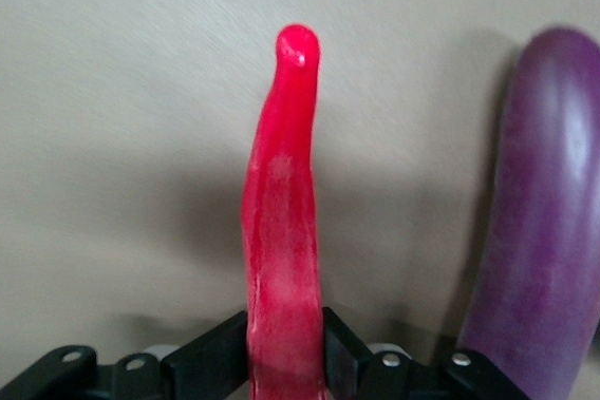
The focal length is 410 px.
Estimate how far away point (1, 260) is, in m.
0.14
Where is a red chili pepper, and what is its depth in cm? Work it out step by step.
Location: (282, 228)
Edges: (241, 222), (316, 220)
Size in pixels = √((316 - 241)² + (222 - 220)²) = 75 px
True size ≈ 2.2 cm
Depth = focal length · true size / size in pixels = 410 · 2.2 / 75 = 12.0 cm
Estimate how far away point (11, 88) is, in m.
0.13
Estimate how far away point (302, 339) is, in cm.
12.2
